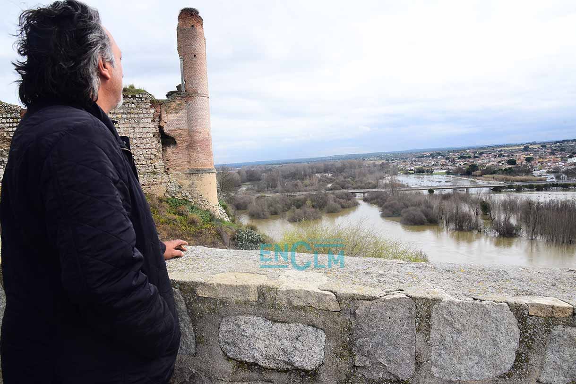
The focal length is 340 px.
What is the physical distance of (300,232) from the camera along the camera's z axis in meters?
13.4

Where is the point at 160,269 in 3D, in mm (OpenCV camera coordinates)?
(-368, 225, 998)

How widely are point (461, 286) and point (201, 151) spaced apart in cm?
1204

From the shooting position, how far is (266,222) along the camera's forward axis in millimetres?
26219

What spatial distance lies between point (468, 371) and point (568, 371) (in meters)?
0.33

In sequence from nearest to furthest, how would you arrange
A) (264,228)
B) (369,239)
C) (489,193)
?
(369,239) → (264,228) → (489,193)

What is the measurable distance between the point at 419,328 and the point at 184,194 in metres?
12.1

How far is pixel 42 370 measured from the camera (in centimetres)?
84

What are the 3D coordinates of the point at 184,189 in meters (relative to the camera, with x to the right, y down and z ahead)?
(-3.79, -0.08, 12.61)

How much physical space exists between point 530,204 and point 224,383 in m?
25.1

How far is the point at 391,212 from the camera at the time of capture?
28.2 meters

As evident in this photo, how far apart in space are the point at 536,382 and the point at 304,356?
0.80m

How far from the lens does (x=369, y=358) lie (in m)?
1.25

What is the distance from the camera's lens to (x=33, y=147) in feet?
2.52

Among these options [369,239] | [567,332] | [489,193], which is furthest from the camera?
[489,193]

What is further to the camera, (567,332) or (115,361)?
(567,332)

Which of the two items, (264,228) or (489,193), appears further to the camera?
(489,193)

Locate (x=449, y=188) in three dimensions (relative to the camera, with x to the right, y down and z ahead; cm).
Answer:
(1757, -39, 3744)

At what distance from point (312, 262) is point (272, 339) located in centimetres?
52

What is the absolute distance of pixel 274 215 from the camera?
2930 cm

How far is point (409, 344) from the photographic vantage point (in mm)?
1226

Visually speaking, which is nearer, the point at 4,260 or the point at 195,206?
the point at 4,260

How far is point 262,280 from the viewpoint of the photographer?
1355 millimetres
